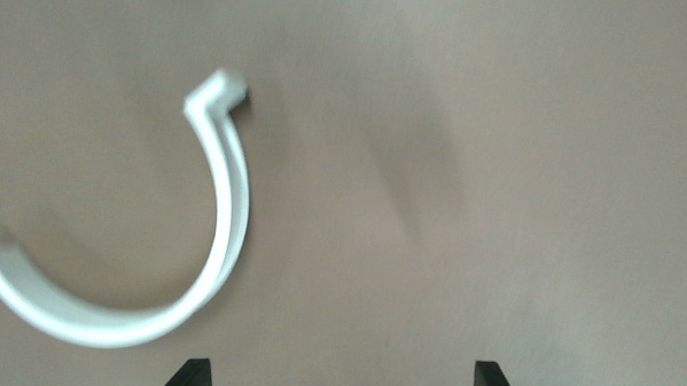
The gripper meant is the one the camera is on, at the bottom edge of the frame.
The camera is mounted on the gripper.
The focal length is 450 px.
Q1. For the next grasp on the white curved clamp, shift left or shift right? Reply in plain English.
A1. To bring the tool in line with the white curved clamp, nudge it left.

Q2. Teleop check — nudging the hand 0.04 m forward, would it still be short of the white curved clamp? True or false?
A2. True.

